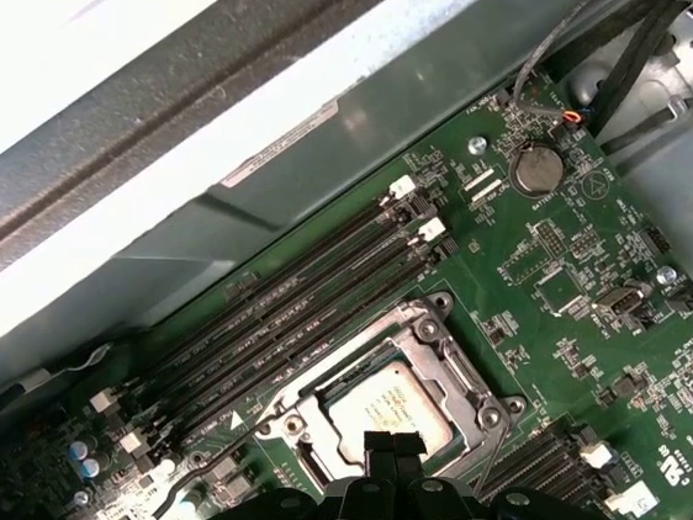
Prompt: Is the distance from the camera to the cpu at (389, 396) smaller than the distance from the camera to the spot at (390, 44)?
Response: No

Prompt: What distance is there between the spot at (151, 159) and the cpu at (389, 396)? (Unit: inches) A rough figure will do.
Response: 6 inches

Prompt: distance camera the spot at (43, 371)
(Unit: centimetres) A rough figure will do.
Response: 17 centimetres

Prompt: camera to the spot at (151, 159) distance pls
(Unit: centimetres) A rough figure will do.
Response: 6 centimetres

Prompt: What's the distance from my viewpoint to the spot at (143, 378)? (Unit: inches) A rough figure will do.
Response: 8 inches

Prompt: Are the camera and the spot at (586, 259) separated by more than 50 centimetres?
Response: No

